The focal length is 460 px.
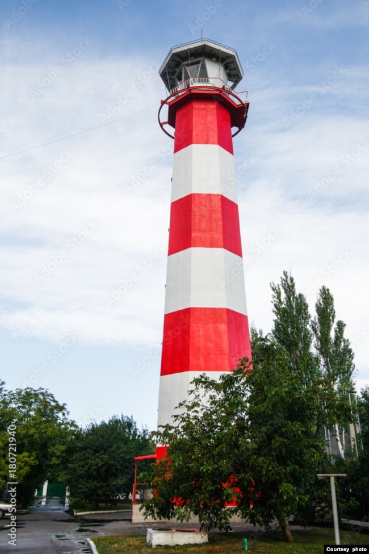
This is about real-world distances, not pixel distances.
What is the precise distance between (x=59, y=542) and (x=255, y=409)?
352 inches

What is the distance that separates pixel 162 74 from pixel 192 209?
11871 millimetres

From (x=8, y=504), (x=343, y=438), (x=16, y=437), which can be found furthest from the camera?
(x=343, y=438)

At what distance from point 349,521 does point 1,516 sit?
61.6 feet

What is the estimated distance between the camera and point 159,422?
77.2 ft

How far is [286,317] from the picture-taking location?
33.0 meters

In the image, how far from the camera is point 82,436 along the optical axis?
35.6 meters

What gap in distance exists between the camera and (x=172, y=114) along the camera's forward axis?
31.3m

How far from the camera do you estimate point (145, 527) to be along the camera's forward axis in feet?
72.9

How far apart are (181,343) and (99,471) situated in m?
15.0

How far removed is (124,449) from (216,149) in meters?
22.2

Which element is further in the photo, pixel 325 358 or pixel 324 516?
pixel 325 358

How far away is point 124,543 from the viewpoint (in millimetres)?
16219

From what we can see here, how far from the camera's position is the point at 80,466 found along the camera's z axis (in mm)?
33000

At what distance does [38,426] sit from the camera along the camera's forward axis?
32500 mm

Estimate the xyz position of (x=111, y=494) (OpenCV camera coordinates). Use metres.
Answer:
(-5.24, 15.63, 33.25)

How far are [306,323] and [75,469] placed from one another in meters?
19.7

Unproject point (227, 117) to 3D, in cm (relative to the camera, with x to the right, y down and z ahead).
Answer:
(284, -1044, 3028)

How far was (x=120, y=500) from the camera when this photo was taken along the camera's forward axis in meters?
48.3

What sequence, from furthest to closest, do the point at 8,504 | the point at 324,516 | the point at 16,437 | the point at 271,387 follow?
1. the point at 16,437
2. the point at 8,504
3. the point at 324,516
4. the point at 271,387

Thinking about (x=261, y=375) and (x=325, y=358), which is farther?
(x=325, y=358)

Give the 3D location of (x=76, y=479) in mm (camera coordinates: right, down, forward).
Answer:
(-7695, 14497, 33094)

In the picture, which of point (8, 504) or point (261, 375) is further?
point (8, 504)
